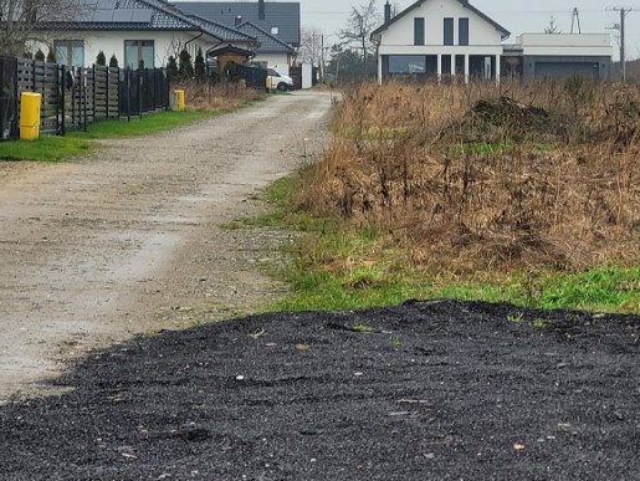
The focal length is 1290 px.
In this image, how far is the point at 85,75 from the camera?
3271cm

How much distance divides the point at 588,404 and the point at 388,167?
9615 mm

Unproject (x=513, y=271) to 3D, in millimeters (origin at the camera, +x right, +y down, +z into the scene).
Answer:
(1539, 248, 10205)

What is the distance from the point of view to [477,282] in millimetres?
9962

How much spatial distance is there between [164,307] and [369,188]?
5.24 meters

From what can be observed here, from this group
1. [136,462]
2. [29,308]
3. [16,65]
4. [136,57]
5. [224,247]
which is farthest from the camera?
[136,57]

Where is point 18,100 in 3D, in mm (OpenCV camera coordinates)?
(-5954, -2780, 25807)

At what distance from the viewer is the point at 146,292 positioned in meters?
10.2

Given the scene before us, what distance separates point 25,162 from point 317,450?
688 inches

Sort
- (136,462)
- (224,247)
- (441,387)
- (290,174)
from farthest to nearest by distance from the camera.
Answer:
(290,174) → (224,247) → (441,387) → (136,462)

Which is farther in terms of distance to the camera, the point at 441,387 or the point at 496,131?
the point at 496,131

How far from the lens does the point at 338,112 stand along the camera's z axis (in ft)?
90.3

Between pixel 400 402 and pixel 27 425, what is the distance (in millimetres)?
1692

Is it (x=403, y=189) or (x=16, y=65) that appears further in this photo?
(x=16, y=65)

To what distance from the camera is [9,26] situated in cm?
4584

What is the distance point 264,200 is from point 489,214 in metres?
5.42

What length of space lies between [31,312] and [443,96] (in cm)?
2042

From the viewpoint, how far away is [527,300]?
358 inches

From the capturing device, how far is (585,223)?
1137 cm

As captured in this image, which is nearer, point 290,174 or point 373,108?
point 290,174

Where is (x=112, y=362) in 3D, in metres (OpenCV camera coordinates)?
(-1.18, 0.69, 7.49)

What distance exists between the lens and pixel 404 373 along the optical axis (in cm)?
676

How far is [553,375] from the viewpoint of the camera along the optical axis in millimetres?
6502
